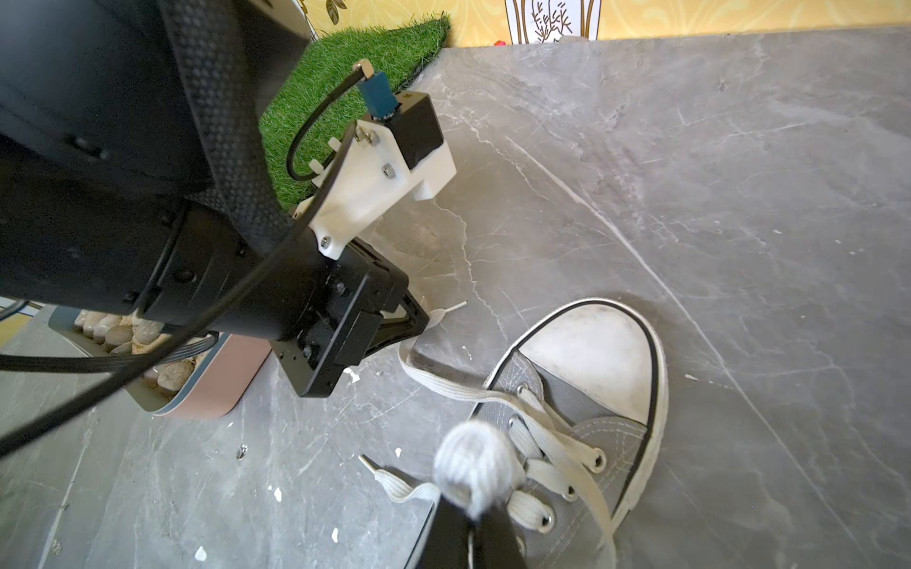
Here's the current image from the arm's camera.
What lateral offset do the fingertips have to make up to be aligned with the sneaker?
[A] right by 53 millimetres
[B] left by 53 millimetres
Answer: A
The sneaker: how far in front of the fingers, along the direction the hand points?
[A] 13 millimetres
[B] 57 millimetres
[C] 28 millimetres
Answer: B
